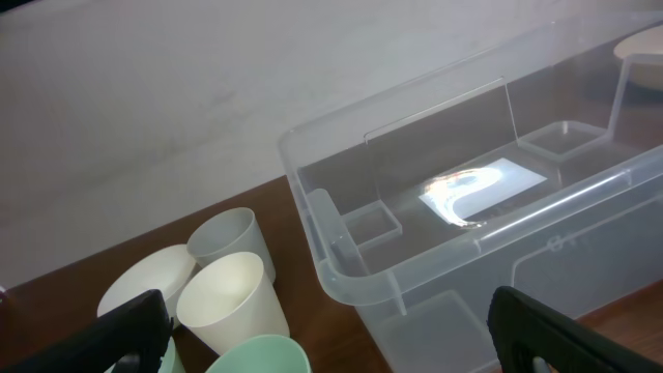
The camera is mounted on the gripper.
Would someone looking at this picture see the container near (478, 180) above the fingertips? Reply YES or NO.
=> YES.
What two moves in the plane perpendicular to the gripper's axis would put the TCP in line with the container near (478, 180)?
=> 17.7 cm right, then 10.1 cm down.
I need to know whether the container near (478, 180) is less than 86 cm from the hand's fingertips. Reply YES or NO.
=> YES.
